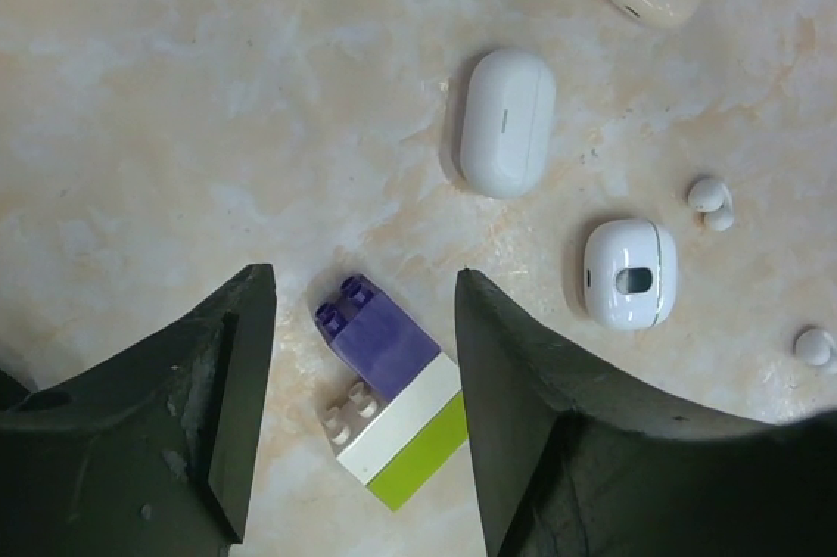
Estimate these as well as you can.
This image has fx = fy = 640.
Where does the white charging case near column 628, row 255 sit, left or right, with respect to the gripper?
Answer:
That's right.
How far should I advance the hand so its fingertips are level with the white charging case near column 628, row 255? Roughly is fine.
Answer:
9 centimetres or so.
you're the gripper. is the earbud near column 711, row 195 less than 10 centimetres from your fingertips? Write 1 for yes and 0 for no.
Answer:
0
